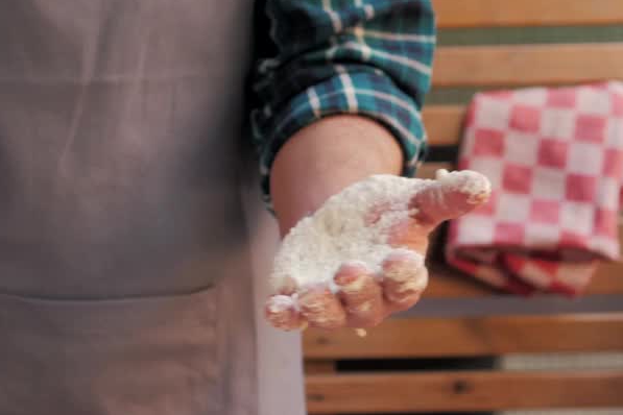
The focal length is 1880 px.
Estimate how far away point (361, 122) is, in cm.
125.6
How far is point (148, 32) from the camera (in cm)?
130.5
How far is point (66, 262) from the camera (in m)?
1.299
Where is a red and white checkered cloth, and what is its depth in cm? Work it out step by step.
Pixel: (547, 182)
Edges: (499, 287), (595, 84)
Span in pixels = √((595 − 499)² + (287 − 84)²) = 225 px
Physical span ≈ 25.3 cm
Distance from the camera = focal length × physical span / span in pixels = 1880 × 25.3 / 225 = 211.4 cm
